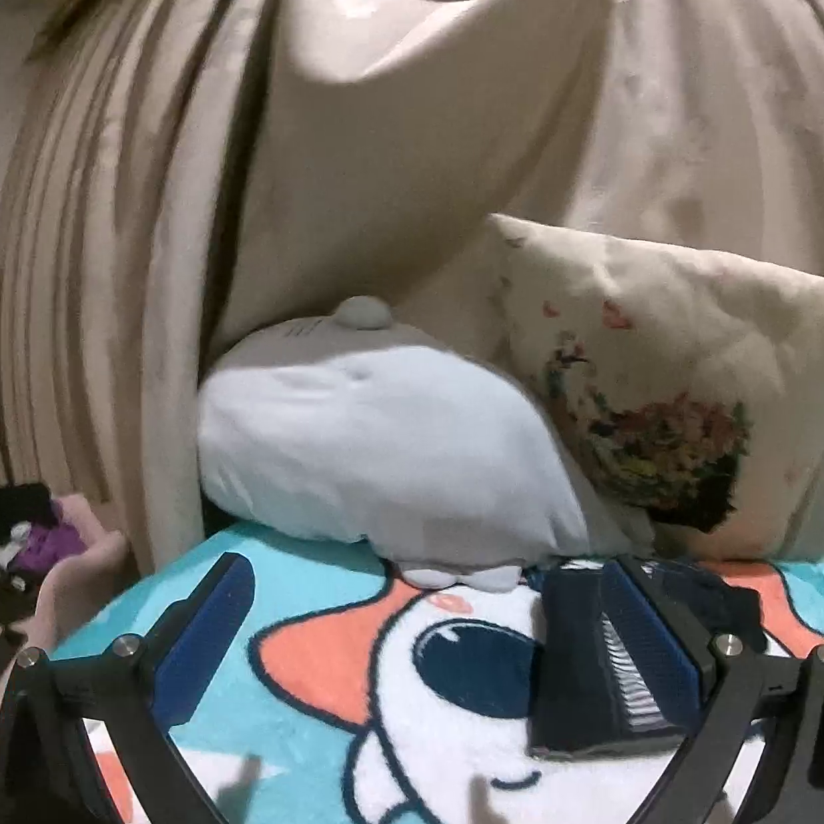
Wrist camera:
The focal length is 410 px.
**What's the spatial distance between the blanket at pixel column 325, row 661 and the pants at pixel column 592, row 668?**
16.4 cm

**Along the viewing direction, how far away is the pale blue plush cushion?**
30.8 cm

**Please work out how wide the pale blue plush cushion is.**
18.8 cm

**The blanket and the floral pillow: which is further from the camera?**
The floral pillow

